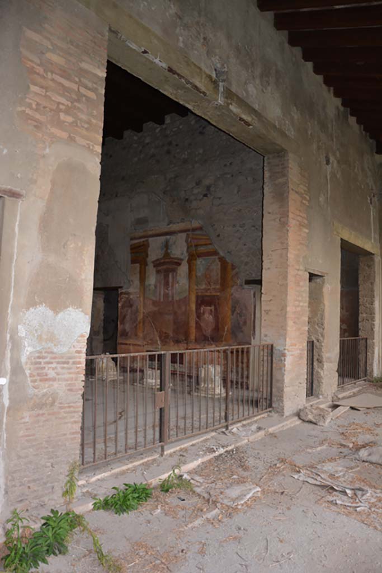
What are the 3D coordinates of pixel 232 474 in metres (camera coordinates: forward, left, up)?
(4.77, -0.44, -1.99)

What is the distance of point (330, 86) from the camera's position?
8.91 metres

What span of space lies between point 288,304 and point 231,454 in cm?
276

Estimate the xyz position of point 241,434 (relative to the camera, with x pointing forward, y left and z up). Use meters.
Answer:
(6.04, -0.67, -1.98)

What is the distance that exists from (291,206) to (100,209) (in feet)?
22.9

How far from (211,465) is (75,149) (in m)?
3.56

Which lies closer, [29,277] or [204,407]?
[29,277]

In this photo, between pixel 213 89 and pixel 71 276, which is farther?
pixel 213 89

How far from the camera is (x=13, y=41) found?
347cm

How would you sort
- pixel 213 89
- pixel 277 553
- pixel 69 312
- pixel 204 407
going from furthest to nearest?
pixel 204 407, pixel 213 89, pixel 69 312, pixel 277 553

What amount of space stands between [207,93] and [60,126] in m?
2.46

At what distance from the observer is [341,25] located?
6742mm

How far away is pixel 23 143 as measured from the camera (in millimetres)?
3539

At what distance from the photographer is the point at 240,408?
718 cm

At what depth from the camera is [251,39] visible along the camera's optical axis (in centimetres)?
650

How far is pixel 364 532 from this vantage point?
3.58m

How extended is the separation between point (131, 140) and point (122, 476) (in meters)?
9.92

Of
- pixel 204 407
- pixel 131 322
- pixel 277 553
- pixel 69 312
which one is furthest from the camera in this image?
pixel 131 322

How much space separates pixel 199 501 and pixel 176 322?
270 inches

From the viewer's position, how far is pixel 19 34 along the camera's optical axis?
138 inches

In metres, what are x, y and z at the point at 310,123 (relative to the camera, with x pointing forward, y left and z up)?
(8.19, -2.17, 2.96)

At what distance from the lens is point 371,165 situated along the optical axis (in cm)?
1146

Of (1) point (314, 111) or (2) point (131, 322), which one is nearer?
(1) point (314, 111)
